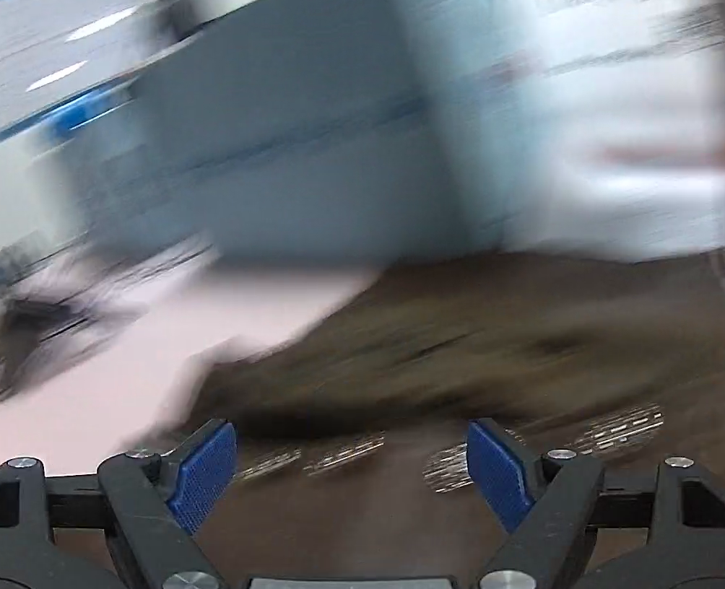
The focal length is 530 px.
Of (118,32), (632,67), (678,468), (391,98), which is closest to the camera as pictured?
(678,468)

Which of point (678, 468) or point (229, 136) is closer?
point (678, 468)

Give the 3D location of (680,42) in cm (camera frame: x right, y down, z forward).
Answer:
(31.8, -25.1, 42.6)

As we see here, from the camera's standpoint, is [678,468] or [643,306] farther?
[643,306]

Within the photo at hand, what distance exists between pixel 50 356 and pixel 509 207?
0.621 metres

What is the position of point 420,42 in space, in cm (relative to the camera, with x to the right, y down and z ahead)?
(4.1, -17.5, 34.5)

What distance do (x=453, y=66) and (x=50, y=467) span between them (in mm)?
465

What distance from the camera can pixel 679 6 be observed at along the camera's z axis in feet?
1.398

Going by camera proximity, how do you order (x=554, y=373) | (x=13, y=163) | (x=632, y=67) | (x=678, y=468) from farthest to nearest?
(x=13, y=163)
(x=632, y=67)
(x=554, y=373)
(x=678, y=468)

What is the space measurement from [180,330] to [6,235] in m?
2.129

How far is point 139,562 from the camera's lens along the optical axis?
0.060m

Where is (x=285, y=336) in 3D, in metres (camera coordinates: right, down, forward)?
(-0.067, 0.037, 0.469)

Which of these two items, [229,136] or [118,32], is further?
[118,32]

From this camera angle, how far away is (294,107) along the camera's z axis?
0.449m

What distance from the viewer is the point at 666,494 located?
0.238 feet

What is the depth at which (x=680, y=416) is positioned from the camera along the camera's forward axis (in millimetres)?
229

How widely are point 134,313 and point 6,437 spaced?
254 mm

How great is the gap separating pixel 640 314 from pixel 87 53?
111.39 inches

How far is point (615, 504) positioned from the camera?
0.263ft

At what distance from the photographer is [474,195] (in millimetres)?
393

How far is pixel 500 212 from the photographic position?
416 mm

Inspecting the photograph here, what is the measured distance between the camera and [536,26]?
54.7 cm

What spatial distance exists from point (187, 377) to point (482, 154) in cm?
31.5
